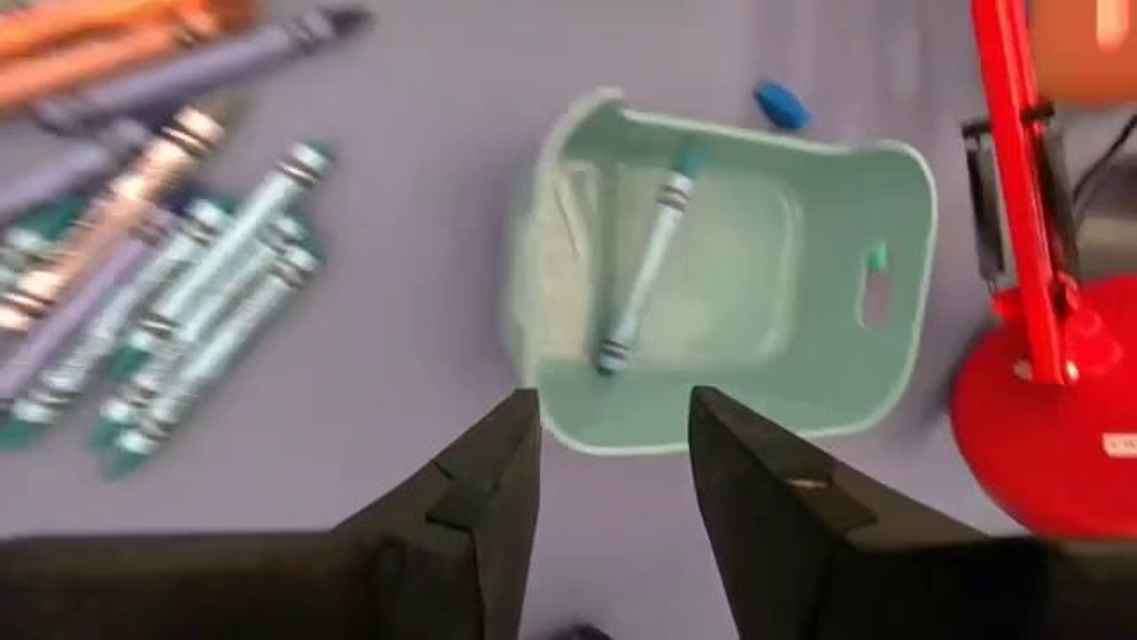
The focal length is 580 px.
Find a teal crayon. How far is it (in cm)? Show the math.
Position in the image: (203, 372)
Edges: (106, 476), (313, 251)
Size in the image = √((313 - 106)² + (476 - 251)²) = 306 px
Real size ≈ 9.2 cm
Depth = focal length · real size / size in the image = 580 · 9.2 / 306 = 17.4 cm
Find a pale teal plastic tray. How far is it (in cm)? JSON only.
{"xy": [755, 331], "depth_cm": 25.7}
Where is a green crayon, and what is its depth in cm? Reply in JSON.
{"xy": [38, 411], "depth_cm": 16.4}
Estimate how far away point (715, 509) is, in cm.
9.6
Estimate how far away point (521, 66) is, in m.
0.201
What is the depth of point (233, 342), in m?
0.178
